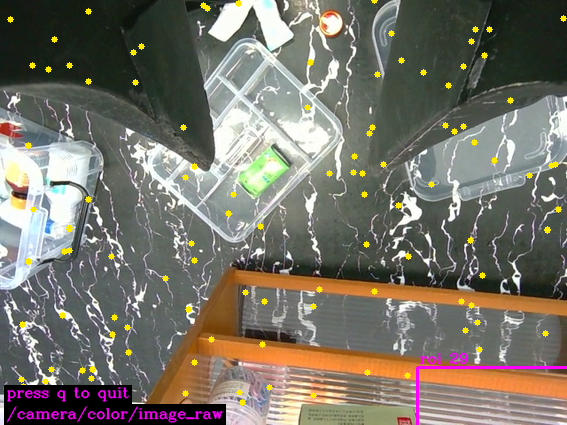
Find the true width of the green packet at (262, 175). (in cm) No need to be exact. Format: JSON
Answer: {"value_cm": 3}
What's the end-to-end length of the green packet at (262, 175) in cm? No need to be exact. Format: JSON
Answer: {"value_cm": 6}
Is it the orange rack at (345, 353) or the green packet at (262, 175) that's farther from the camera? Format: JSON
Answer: {"value": "green packet"}
